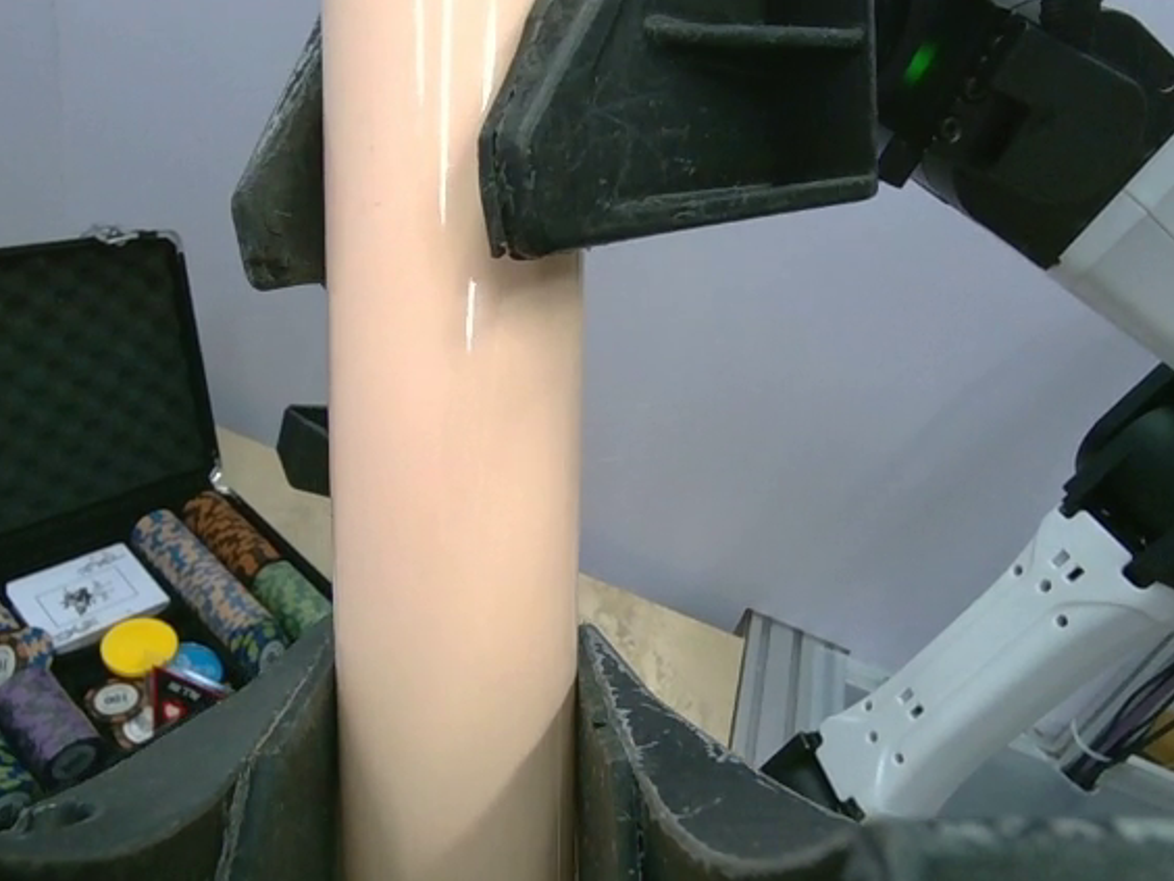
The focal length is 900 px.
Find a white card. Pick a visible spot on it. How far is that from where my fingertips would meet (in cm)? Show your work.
Where the fingertips would meet: pixel (460, 640), depth: about 14.8 cm
White card: pixel (75, 598), depth: about 63.8 cm
Forward = object depth - fingertip depth = 63.8 - 14.8 = 49.0 cm
Right of the fingertips: about -30.3 cm
Down from the fingertips: about 5.1 cm
Total distance = sqrt(forward^2 + right^2 + down^2) = sqrt(49.0^2 + (-30.3)^2 + 5.1^2) = 57.8 cm
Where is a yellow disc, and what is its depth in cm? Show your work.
Pixel: (142, 640)
Opposite edges: (103, 648), (175, 648)
Span in the image = 175 - 103 = 72 px
Physical span: about 4.8 cm
Distance from the camera = focal length * physical span / span in the image = 900 * 4.8 / 72 = 60.0 cm
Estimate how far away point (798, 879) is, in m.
0.042
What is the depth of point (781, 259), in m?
0.670
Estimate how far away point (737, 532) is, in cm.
80.2
